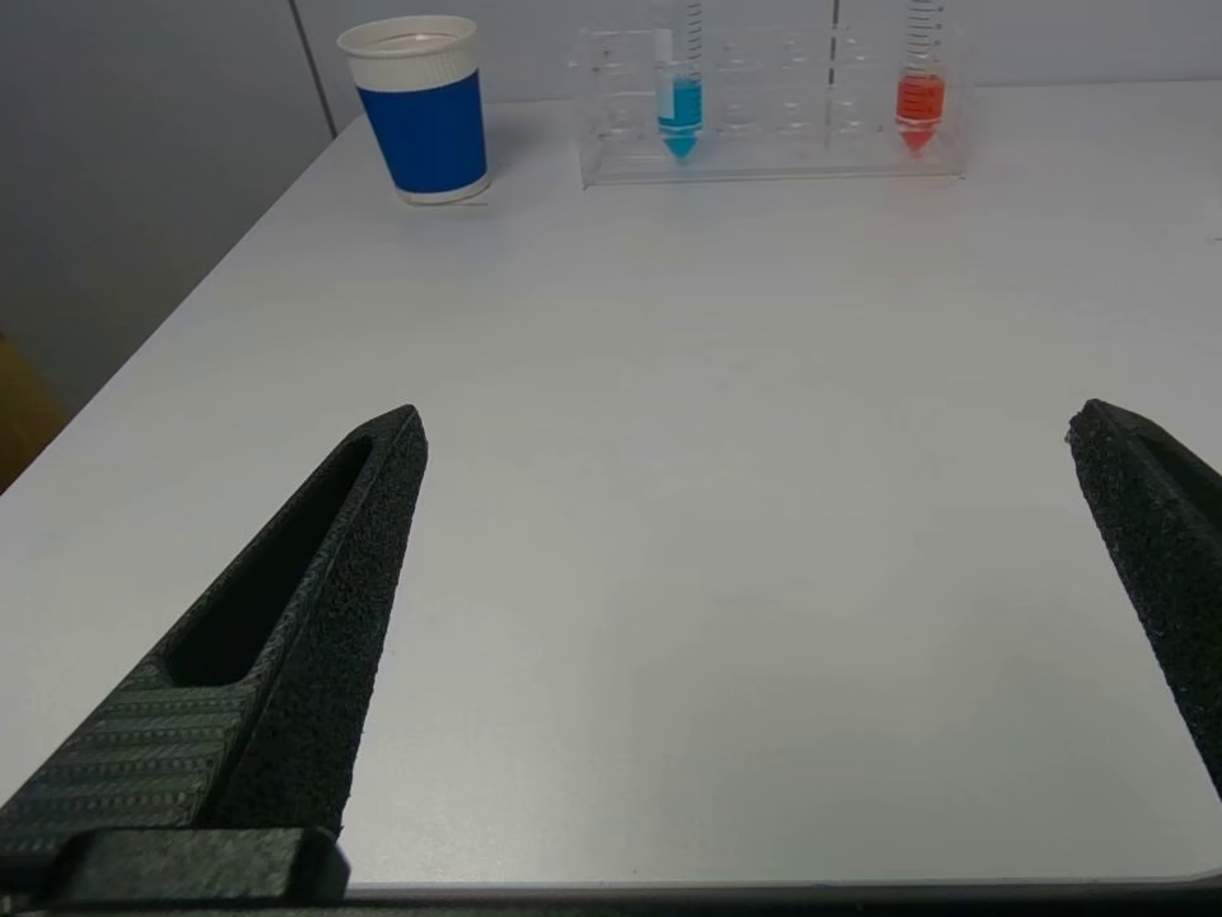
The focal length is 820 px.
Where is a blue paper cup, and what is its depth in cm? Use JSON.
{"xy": [415, 61], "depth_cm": 45.4}
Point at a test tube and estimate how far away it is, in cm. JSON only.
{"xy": [670, 110], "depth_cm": 51.3}
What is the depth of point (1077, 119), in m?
0.588
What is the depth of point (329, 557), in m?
0.088
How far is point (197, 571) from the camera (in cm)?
29.7
